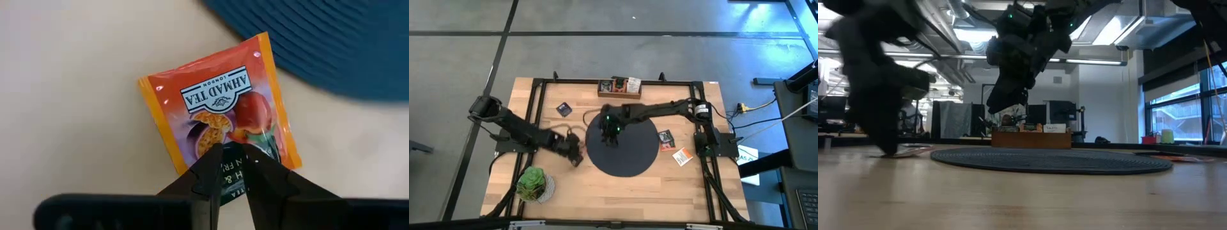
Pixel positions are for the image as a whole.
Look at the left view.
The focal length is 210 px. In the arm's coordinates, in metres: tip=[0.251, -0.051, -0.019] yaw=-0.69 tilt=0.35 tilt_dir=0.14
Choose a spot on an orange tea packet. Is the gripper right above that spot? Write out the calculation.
Orange tea packet: pixel (217, 101)
Where the gripper would land: (225, 153)
Gap right in the image ≈ -0.007 m
Gap up in the image ≈ 0.028 m
Image right, in the arm's axes = (cos(yaw), sin(yaw)) = (cos(-0.69), sin(-0.69)) = (0.771, -0.637)
Image up, in the arm's axes = (-sin(yaw), cos(yaw)) = (0.637, 0.771)
Move = gap right * image right + gap up * image up = -0.007 * (0.771, -0.637) + 0.028 * (0.637, 0.771) = (0.012, 0.026) m
Goal = tip + move = (0.251, -0.051) + (0.012, 0.026) = (0.263, -0.025) m
Length of the move = sqrt(0.012^2 + 0.026^2) = 0.029 m
Lined up (within 0.02 m)? 0.029 >= 0.02, so no
